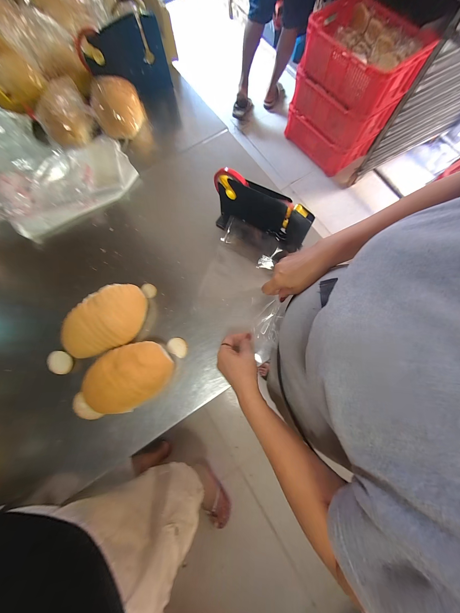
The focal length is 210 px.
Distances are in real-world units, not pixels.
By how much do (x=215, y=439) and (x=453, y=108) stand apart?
2108 millimetres

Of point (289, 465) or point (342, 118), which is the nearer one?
point (289, 465)

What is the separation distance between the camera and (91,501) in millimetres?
431

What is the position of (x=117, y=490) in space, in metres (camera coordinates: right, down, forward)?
(-0.268, 0.436, 0.509)

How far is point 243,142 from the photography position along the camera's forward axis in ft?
4.607

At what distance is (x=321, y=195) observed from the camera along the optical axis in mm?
1352

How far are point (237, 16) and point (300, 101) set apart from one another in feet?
3.691

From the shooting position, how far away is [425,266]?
174 mm

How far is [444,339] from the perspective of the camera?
5.55 inches

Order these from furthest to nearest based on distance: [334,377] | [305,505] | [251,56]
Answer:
[251,56]
[305,505]
[334,377]

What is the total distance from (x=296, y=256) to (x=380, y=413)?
0.263 metres

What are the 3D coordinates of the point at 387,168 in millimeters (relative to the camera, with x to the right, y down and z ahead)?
(1004, -881, 1342)

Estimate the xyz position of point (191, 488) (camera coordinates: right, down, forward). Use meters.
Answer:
(-0.124, 0.574, 0.677)

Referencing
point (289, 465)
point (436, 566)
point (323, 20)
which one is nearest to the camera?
point (436, 566)

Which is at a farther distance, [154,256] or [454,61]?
[454,61]

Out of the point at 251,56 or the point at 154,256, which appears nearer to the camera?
the point at 154,256

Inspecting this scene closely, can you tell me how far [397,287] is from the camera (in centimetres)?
18.5

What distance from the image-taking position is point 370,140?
4.143 ft

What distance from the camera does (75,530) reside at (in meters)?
0.350

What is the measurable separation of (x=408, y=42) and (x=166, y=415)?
1731 millimetres

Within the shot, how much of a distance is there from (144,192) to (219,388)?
0.540 metres

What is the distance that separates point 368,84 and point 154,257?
1.262 meters

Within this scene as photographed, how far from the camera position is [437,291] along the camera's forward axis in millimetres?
159
